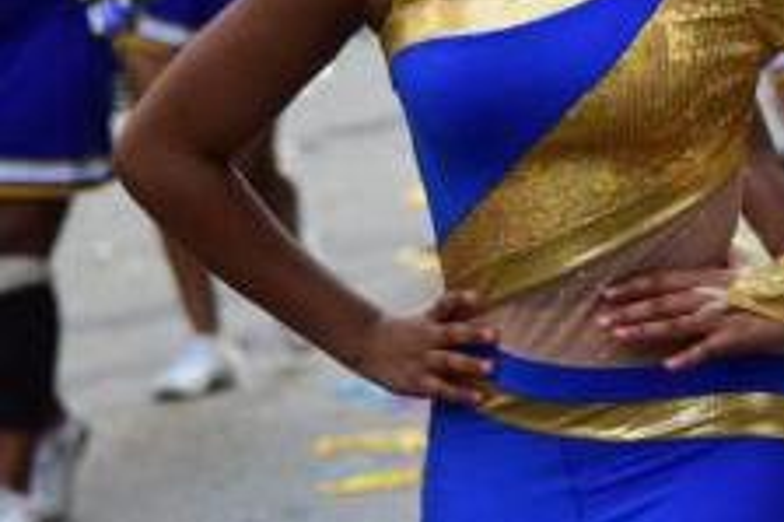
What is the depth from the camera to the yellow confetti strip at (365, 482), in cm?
1023.0
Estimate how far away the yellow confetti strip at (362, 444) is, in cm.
1070.3
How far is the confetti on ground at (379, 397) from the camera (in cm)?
1143.0
